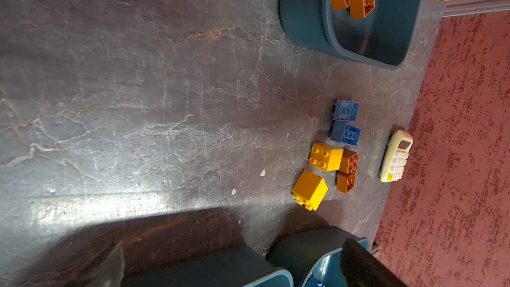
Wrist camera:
Input: how much left or right till im lined up with the yellow brick near (x=310, y=188)
[metres] A rough figure will do. Leave out the unit. Use signs: + is left.
Output: -0.12
Input: what's the forward distance to the yellow brick near (x=310, y=188) from the fingertips along the approach axis
[metres] A rough figure will do. Leave out the unit.
Output: 0.19
